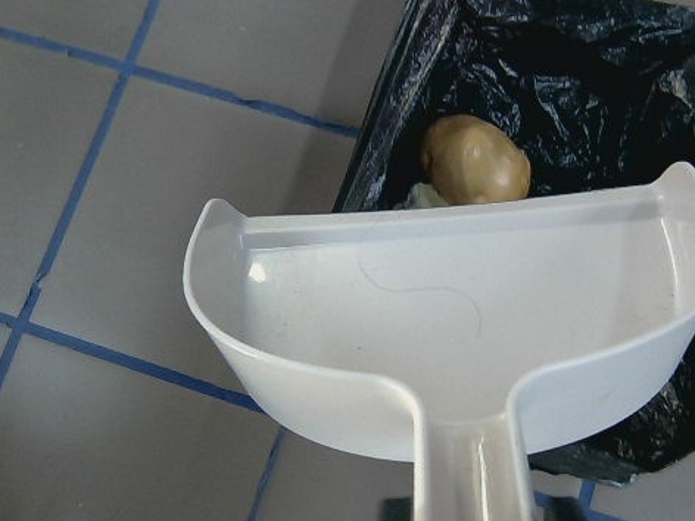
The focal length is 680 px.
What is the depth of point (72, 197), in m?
0.619
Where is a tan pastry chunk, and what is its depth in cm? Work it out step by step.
Location: (474, 165)
Endpoints: (421, 159), (527, 159)
Apparent size = 527 - 421 = 106 px
Actual size ~ 7.7 cm
Depth = focal length * actual size / apparent size = 680 * 7.7 / 106 = 49.4 cm
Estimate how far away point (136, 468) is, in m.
0.561
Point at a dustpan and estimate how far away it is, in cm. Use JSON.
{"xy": [380, 330], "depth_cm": 28.1}
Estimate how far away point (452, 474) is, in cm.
17.8
